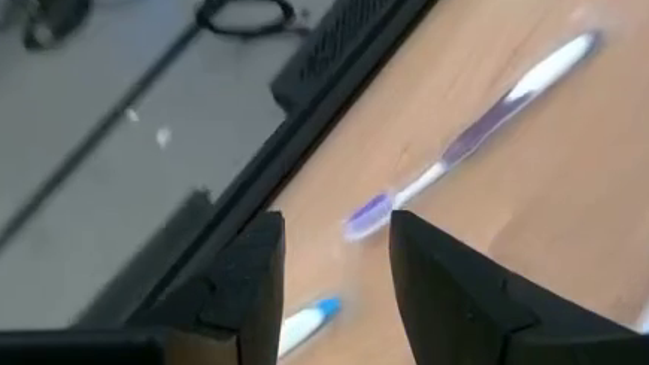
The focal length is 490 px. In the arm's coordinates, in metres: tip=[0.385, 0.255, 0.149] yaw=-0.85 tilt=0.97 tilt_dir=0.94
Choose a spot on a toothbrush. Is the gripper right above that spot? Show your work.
Toothbrush: at (369, 219)
Going straight down, the gripper lands at: (404, 347)
Offset right in the picture ≈ -0.008 m
Offset up in the picture ≈ 0.062 m
Picture right, in the arm's axes = (cos(yaw), sin(yaw)) = (cos(-0.85), sin(-0.85)) = (0.660, -0.751)
Picture up, in the arm's axes = (-sin(yaw), cos(yaw)) = (0.751, 0.660)
Move = offset right × picture right + offset up × picture up = -0.008 × (0.660, -0.751) + 0.062 × (0.751, 0.660) = (0.041, 0.047) m
Target = tip + move = (0.385, 0.255) + (0.041, 0.047) = (0.426, 0.302) m
Length of the move = √(0.041² + 0.047²) = 0.062 m
Lined up (within 0.02 m)? 0.062 ≥ 0.02, so no
